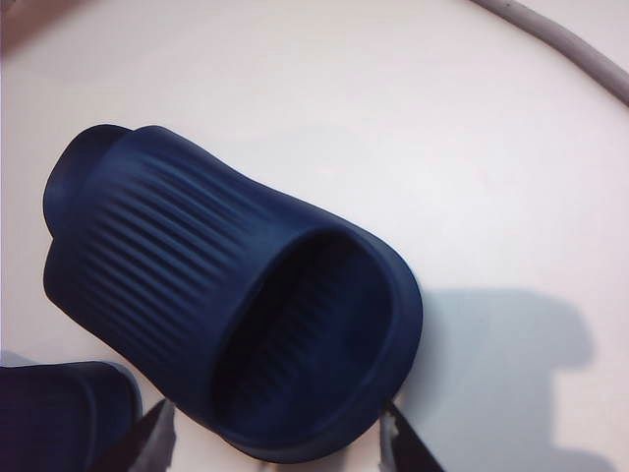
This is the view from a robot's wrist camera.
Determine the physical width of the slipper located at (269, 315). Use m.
approx. 0.095 m
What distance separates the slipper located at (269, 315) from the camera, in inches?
approx. 7.6 in
